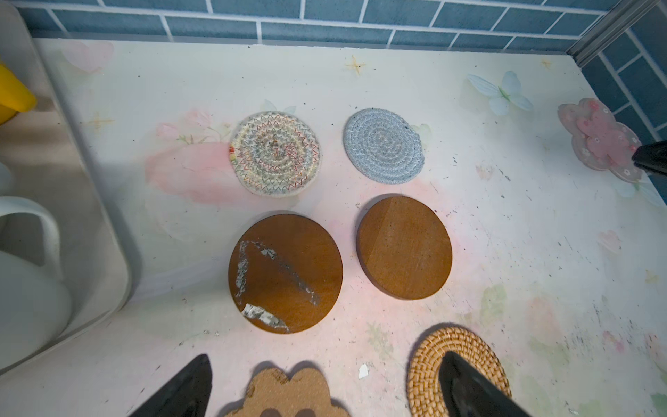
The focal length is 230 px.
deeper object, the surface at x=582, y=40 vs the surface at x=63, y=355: The surface at x=582, y=40
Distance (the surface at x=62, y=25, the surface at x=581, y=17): 32.3 inches
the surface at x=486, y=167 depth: 12.9 inches
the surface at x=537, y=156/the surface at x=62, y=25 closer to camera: The surface at x=62, y=25
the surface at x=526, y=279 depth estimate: 11.2 inches
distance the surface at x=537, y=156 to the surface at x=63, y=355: 23.1 inches
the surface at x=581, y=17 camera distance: 17.3 inches
